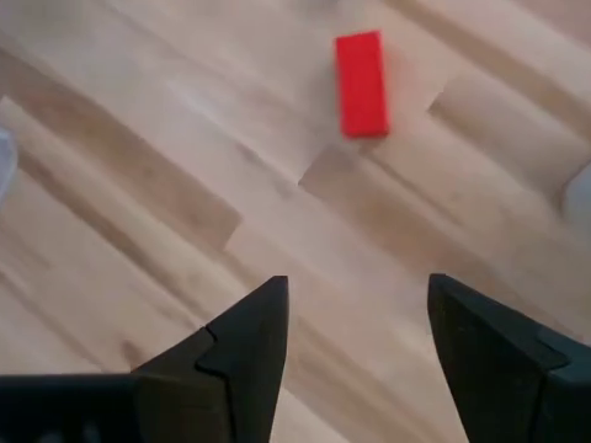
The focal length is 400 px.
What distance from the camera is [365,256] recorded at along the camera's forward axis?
28.2 centimetres

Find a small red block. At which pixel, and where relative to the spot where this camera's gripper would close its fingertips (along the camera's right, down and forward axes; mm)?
[362,84], offset (23, -104, 136)

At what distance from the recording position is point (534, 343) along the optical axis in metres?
0.06

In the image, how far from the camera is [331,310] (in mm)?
292

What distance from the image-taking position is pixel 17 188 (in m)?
0.36

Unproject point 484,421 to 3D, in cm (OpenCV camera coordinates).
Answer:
(3.7, 3.9, 7.4)

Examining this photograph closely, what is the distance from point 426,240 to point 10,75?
0.36 m

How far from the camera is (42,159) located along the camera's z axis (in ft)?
1.14

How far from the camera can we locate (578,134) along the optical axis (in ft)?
0.79

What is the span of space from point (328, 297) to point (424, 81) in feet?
0.54

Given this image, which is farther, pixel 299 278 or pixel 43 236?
pixel 43 236

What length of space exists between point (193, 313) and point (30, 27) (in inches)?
10.61

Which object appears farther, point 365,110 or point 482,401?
point 365,110

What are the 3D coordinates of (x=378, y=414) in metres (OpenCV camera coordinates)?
(0.062, 0.142, 0.288)

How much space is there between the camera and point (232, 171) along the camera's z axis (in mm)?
304

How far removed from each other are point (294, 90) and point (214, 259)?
14.0cm

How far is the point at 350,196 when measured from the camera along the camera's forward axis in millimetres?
282

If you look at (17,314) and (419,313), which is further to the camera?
(17,314)
